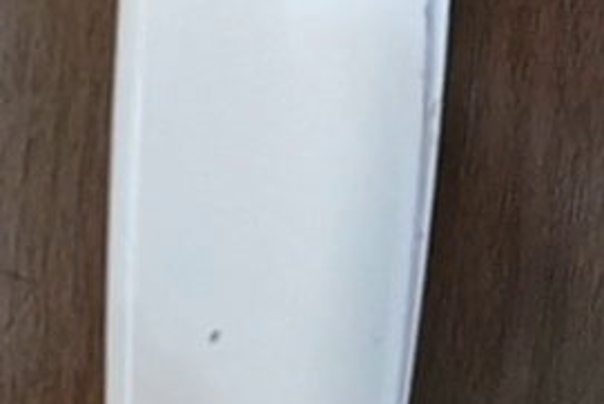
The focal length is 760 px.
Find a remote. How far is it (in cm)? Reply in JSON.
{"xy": [261, 266], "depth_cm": 6.7}
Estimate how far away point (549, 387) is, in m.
0.102
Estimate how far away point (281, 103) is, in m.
0.065
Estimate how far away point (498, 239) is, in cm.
9.8
